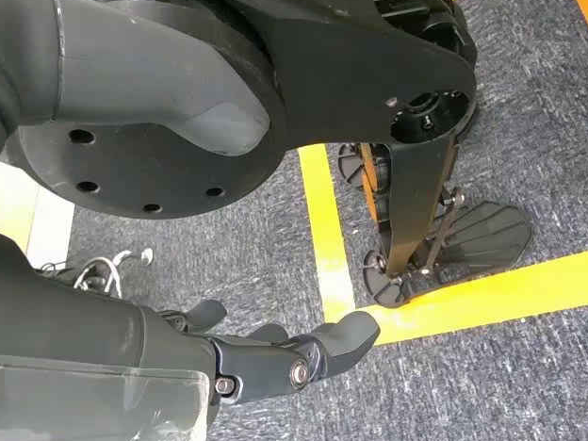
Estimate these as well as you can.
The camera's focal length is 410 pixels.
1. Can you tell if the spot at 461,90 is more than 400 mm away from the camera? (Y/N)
N
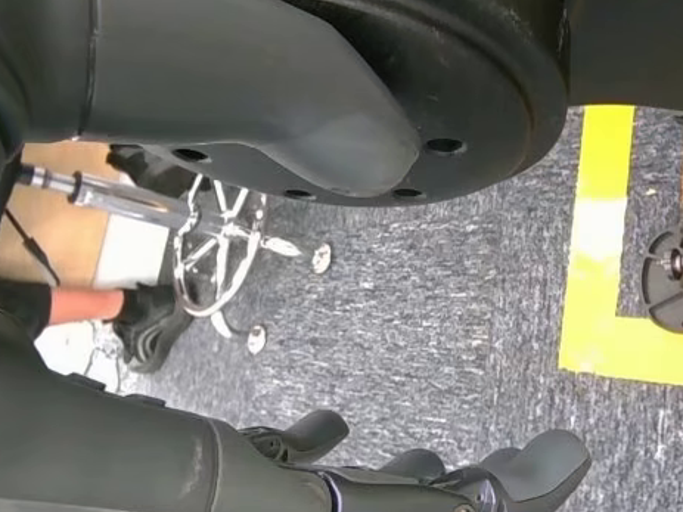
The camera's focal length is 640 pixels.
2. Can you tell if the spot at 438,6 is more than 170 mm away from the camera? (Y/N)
N
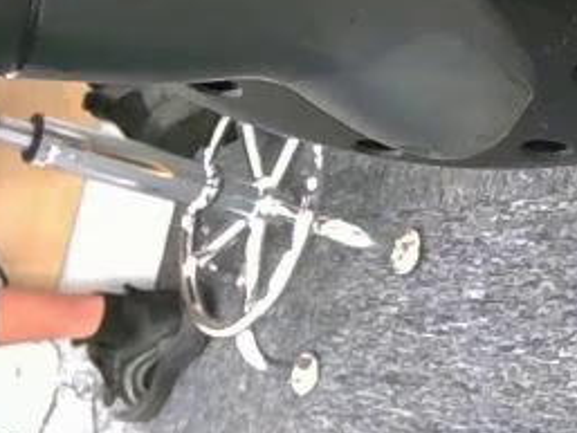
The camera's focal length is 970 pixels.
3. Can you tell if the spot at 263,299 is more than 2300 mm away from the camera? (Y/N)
N
